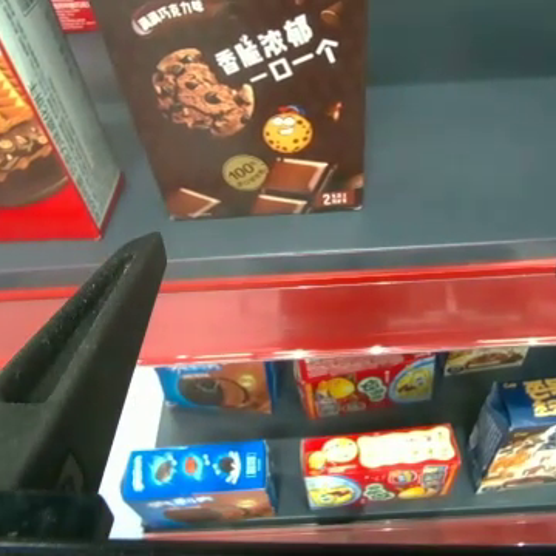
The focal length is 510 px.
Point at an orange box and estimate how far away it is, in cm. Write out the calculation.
Pixel: (385, 465)
Opposite edges: (304, 474), (459, 458)
Apparent size = sqrt((459 - 304)**2 + (474 - 458)**2) = 156 px
True size ~ 13.9 cm
Distance from the camera = focal length * true size / apparent size = 510 * 13.9 / 156 = 45.4 cm
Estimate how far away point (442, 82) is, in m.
0.292
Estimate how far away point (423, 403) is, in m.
0.552
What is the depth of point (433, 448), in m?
0.455
